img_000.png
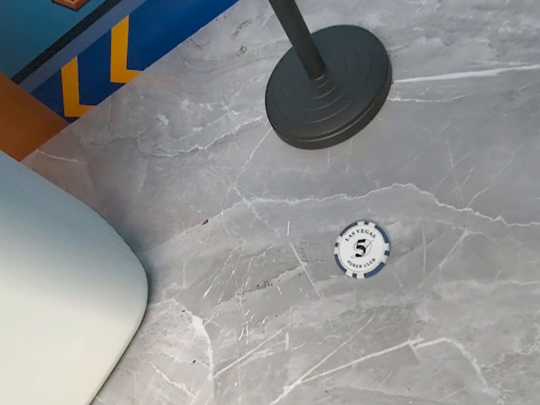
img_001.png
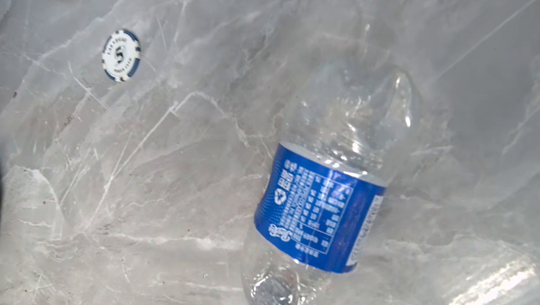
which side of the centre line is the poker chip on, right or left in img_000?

right

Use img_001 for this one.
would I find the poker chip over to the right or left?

left

